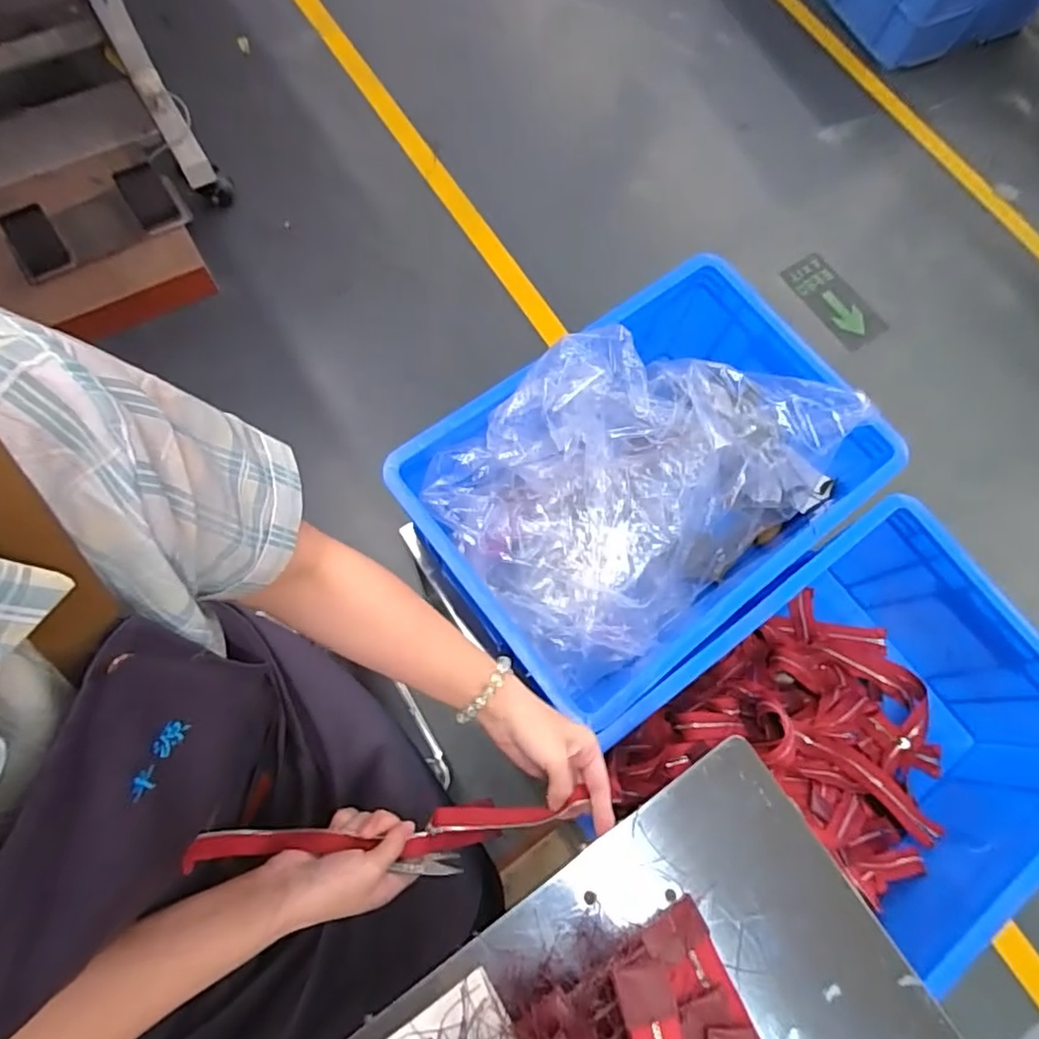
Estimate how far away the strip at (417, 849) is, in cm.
48.0
